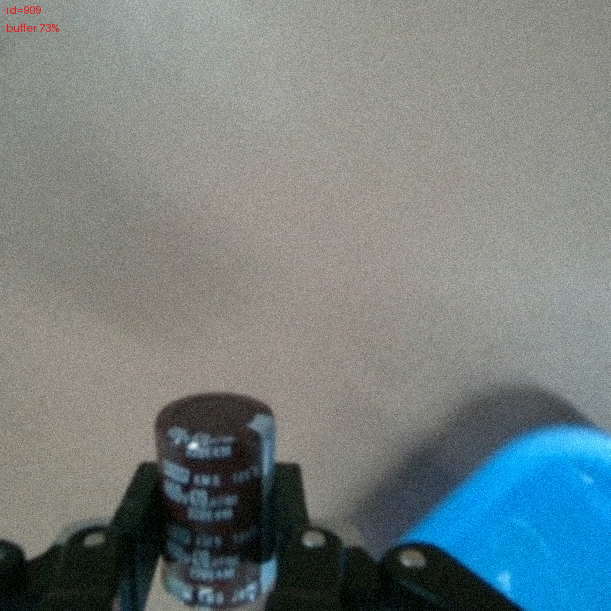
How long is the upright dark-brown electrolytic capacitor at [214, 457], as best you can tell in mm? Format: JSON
{"value_mm": 52}
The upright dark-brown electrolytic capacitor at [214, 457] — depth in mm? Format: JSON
{"value_mm": 127}
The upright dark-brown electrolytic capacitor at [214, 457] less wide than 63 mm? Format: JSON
{"value": true}
